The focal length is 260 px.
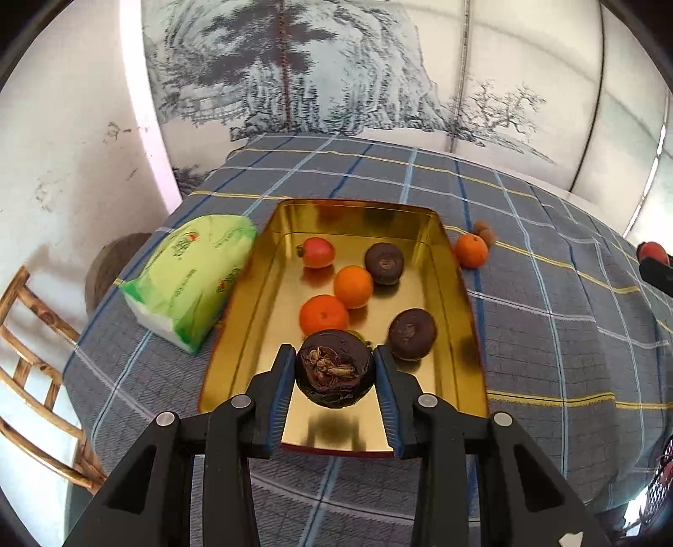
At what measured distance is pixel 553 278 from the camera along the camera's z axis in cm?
26.4

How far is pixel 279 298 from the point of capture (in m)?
0.243

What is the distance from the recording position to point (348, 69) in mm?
519

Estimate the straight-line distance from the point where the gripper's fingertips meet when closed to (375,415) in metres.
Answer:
0.079

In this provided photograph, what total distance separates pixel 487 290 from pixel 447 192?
222mm

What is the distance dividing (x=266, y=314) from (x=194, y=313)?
6.7 cm

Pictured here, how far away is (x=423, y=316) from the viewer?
0.193 metres

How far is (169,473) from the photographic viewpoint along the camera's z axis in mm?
43

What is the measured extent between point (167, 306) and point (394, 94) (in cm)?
73.8

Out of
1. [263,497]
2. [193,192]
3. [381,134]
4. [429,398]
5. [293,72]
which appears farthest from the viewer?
[381,134]

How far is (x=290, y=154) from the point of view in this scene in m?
0.508

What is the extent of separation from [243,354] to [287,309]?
6.0 cm

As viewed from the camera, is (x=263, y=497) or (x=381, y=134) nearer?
(x=263, y=497)

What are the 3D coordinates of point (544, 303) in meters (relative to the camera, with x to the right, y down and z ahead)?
(0.254, 0.021, 0.237)

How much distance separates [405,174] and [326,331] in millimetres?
412

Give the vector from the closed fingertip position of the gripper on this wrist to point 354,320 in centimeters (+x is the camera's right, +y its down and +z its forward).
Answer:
(1.8, -0.5, 9.7)

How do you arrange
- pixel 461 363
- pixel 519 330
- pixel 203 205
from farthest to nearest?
pixel 203 205
pixel 519 330
pixel 461 363

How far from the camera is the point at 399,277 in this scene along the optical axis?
9.61 inches

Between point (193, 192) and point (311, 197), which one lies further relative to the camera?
point (193, 192)

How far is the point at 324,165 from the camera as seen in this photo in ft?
1.489

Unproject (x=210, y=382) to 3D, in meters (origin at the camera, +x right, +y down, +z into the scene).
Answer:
(-0.078, 0.060, 0.141)

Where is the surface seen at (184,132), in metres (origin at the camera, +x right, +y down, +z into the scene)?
(-0.516, -0.528, 0.662)

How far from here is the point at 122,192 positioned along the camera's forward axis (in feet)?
2.088

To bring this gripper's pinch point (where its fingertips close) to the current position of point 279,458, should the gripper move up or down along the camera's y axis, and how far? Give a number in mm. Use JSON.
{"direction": "down", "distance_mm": 85}

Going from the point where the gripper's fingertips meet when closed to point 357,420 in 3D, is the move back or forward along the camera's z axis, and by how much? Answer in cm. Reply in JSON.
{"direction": "forward", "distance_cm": 3.9}

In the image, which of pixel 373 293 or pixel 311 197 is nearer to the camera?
pixel 373 293

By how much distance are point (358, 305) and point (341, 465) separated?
0.428 feet
